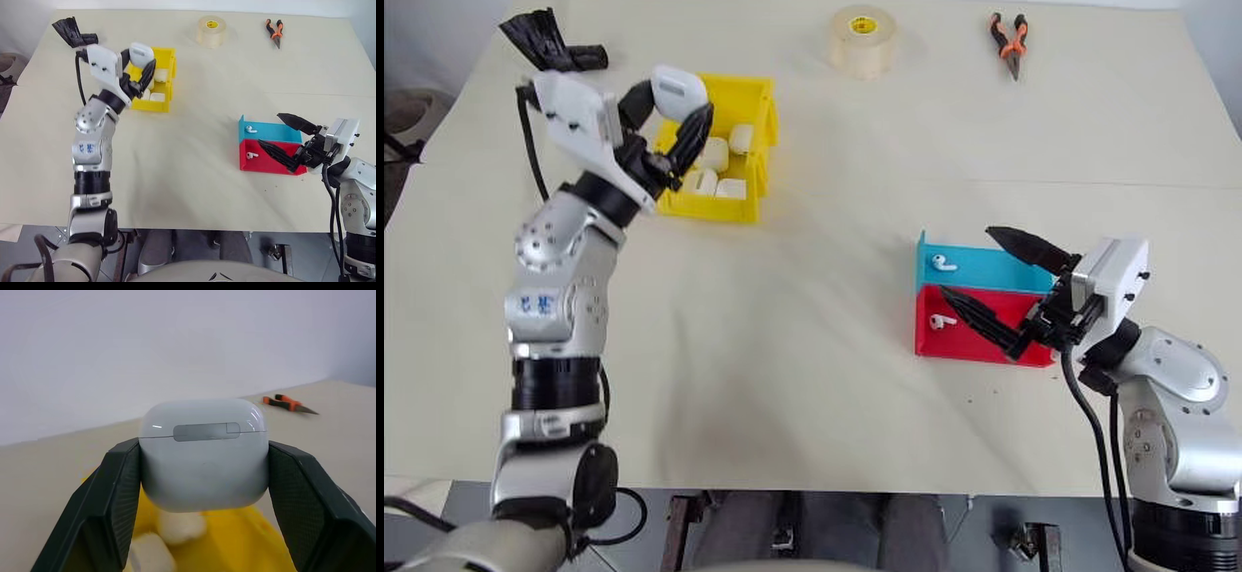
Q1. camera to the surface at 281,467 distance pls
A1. Approximately 8.3 cm

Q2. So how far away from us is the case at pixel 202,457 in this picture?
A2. Approximately 8.7 cm

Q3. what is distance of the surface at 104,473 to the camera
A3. Approximately 6.8 cm

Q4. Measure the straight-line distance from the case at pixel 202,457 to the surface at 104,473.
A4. Approximately 3.6 cm

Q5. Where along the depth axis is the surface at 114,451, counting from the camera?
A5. Approximately 8.1 cm

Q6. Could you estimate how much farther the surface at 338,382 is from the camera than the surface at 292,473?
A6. Approximately 78.8 cm

